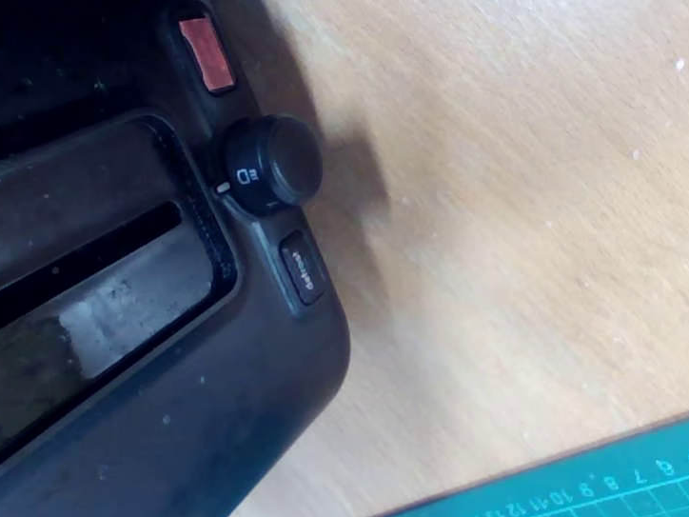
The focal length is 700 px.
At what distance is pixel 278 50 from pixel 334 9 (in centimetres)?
3.5

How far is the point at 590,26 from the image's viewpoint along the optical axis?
0.837 ft

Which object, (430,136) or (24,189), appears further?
(430,136)

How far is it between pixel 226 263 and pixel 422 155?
0.325 ft

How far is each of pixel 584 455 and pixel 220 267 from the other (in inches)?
7.47

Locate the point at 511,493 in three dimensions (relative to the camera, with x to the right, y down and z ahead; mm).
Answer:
(85, 120, 355)

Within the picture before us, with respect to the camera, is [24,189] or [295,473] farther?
[295,473]

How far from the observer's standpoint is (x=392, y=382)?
0.370 metres

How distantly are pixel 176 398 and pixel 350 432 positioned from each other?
0.182m

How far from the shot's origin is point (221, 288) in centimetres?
26.4

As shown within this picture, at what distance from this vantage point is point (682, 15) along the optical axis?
0.782 feet

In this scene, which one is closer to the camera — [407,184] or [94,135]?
[94,135]

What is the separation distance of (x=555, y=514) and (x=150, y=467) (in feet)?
0.701

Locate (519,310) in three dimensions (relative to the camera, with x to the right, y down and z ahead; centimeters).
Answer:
(7.8, 2.3, 31.4)

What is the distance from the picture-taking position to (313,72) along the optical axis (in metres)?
0.321

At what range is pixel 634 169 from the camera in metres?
0.265

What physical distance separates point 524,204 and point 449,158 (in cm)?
3.8

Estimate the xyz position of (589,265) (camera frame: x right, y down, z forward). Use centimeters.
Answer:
(10.1, 0.3, 28.8)

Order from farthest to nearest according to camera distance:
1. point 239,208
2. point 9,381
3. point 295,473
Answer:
1. point 295,473
2. point 239,208
3. point 9,381

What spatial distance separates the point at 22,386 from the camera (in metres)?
0.199

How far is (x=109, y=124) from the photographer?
237 millimetres

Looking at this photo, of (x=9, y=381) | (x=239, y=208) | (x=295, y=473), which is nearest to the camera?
(x=9, y=381)

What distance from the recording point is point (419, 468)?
15.18 inches
